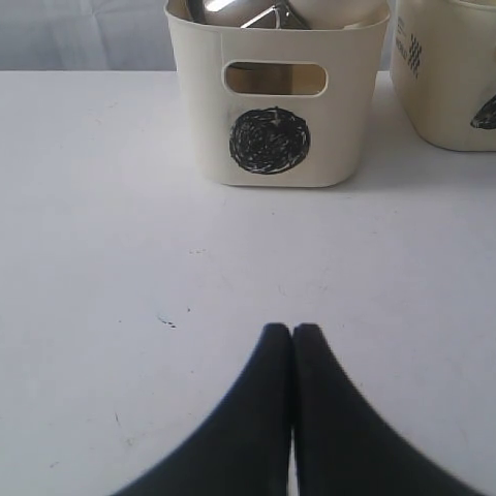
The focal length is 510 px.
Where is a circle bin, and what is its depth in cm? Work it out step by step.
Location: (276, 155)
Endpoints: (181, 92), (371, 95)
Apparent span = √((371 − 181)² + (95 − 92)²) = 190 px
Physical span ≈ 15.1 cm
Depth = focal length × physical span ÷ apparent span = 510 × 15.1 ÷ 190 = 40.5 cm
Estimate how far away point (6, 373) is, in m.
0.292
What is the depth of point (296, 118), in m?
0.397
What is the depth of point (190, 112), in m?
0.412
